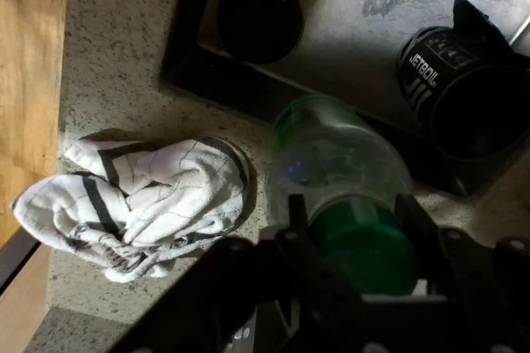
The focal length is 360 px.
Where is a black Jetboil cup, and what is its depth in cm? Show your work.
Location: (432, 83)
Endpoints: (426, 133), (506, 41)
Apparent size = √((506 - 426)² + (133 - 41)²) = 122 px
True size ≈ 11.4 cm
Depth = focal length · true size / apparent size = 360 · 11.4 / 122 = 33.6 cm
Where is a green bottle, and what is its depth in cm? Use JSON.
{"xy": [329, 156], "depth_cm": 18.2}
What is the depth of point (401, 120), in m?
0.546
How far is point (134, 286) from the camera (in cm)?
54.1
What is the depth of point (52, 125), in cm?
142.6
